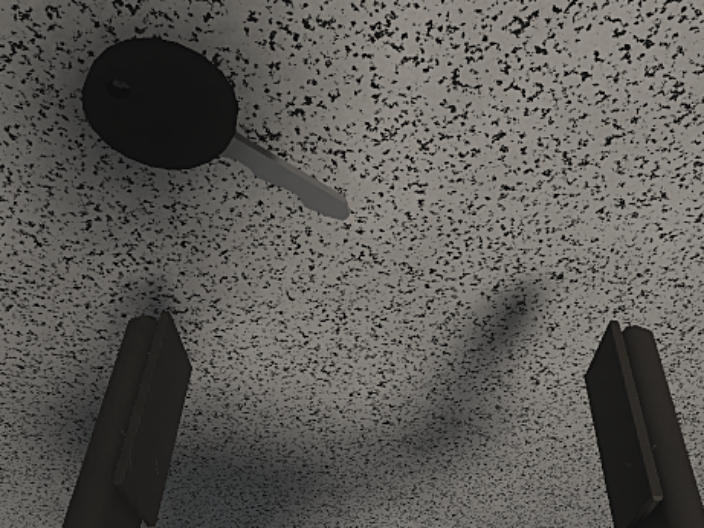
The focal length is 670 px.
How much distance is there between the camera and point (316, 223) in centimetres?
14.5

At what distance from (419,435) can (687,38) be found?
15.3 cm

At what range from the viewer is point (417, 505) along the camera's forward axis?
0.904ft

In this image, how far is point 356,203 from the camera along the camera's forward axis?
0.462ft

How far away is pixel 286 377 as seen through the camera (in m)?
0.195

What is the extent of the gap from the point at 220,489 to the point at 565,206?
0.179 meters

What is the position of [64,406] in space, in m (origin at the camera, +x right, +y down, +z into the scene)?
(-0.087, 0.043, 0.206)

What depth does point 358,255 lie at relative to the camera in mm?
154

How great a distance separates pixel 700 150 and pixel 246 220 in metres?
0.093

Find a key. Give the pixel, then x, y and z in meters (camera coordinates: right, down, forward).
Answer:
[184,116], at (-0.030, -0.026, 0.120)

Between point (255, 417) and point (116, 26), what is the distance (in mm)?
136

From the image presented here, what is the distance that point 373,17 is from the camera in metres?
0.108

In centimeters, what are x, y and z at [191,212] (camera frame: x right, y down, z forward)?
(-3.4, -1.1, 14.2)

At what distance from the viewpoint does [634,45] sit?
0.112 metres

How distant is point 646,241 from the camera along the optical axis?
0.497ft
